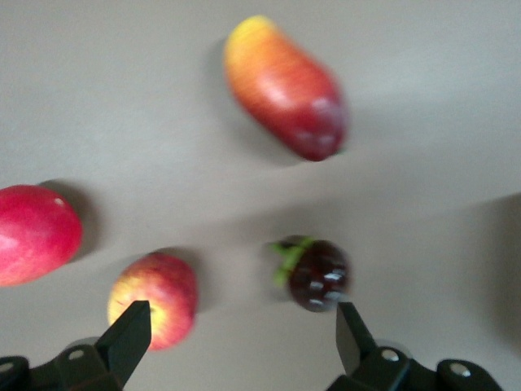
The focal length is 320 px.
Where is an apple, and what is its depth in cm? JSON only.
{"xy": [159, 278], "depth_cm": 24.1}
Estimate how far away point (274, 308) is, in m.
0.315
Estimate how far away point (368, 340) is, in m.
0.117
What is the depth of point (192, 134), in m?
0.277
